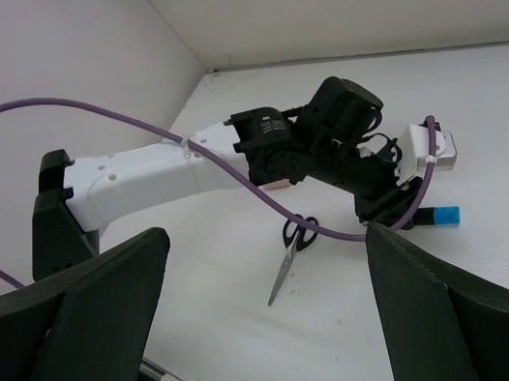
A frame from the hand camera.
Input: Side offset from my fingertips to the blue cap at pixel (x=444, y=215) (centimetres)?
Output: 23.3 centimetres to the right
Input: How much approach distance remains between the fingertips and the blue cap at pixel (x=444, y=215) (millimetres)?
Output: 220 millimetres
